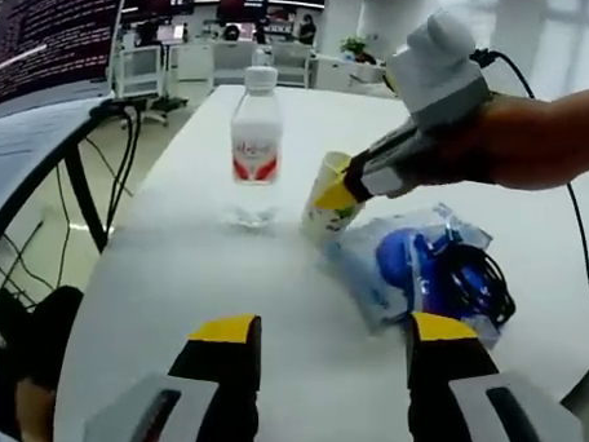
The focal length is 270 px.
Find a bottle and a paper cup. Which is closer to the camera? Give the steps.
Bottle: at (256, 120), depth ~ 25.0 cm
Paper cup: at (322, 225), depth ~ 28.7 cm
Comparison: 25.0 < 28.7
Answer: bottle
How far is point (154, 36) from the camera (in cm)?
222.2
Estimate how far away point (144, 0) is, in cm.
211.9
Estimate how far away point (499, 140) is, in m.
0.162
